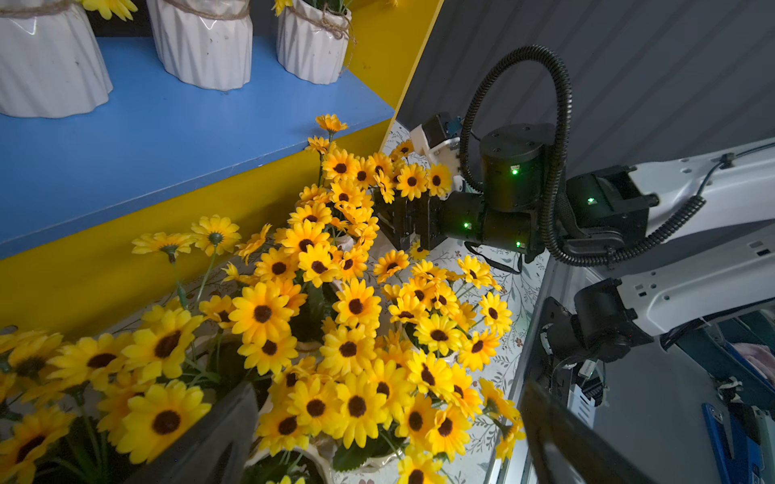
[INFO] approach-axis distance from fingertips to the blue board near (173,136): 19.7cm
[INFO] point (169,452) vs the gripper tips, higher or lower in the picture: lower
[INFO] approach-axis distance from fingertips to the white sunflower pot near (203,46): 25.6cm
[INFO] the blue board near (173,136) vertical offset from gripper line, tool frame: up 5.7cm
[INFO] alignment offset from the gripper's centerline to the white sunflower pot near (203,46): left 18.0cm, up 12.8cm
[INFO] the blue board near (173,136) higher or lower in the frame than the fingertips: higher
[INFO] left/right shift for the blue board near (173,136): left 19.3cm
